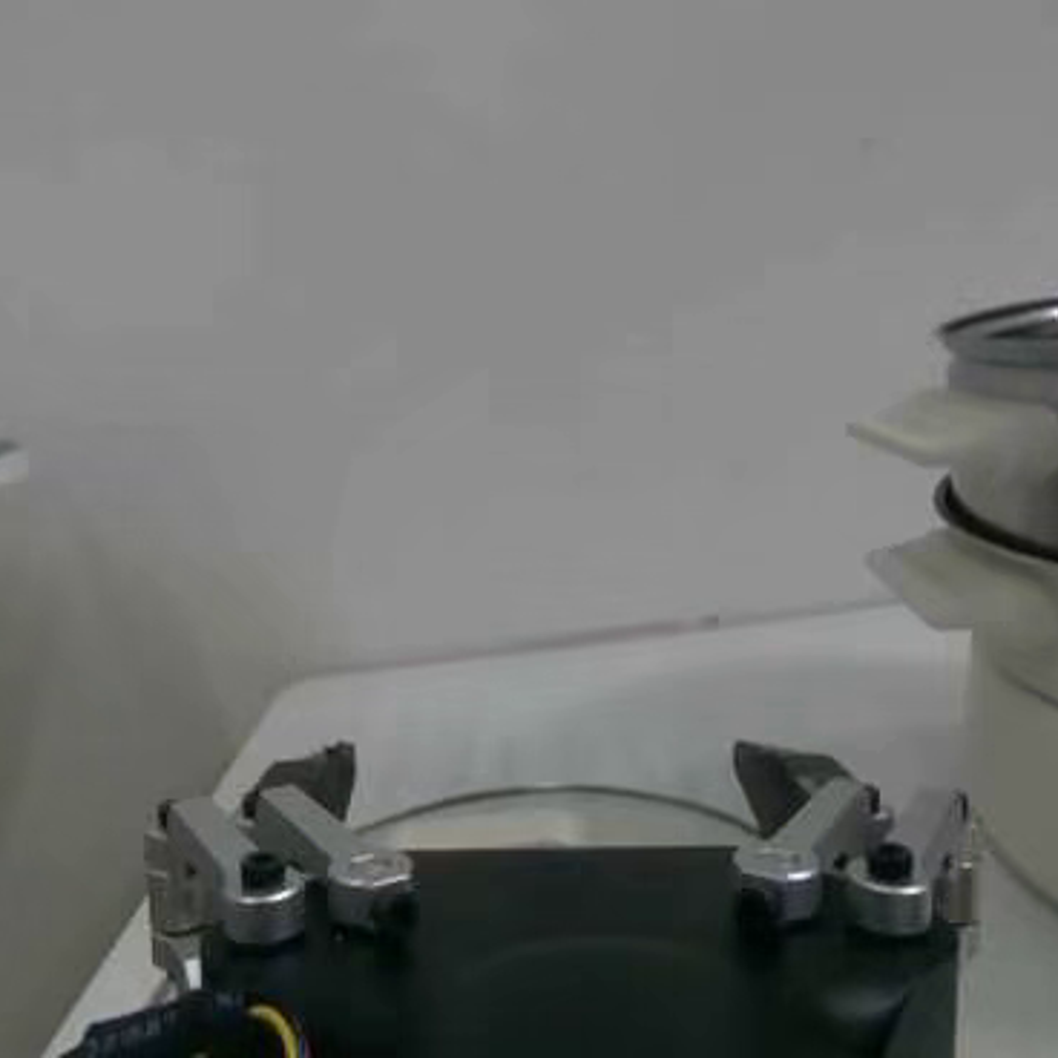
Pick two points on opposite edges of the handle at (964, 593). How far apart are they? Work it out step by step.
Physical size ≈ 2.9 cm
Opposite edges: (946, 627), (985, 557)
Size in pixels = sqrt((985 - 946)^2 + (627 - 557)^2) = 80 px
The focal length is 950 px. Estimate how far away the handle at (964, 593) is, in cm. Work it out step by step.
Depth = focal length * physical size / size in pixels = 950 * 2.9 / 80 = 34.4 cm
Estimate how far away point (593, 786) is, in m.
0.508
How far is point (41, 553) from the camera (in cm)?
73.6
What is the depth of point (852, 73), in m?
0.607
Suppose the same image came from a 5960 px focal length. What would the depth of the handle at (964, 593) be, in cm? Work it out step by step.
Depth = focal length * physical size / size in pixels = 5960 * 2.9 / 80 = 216.1 cm
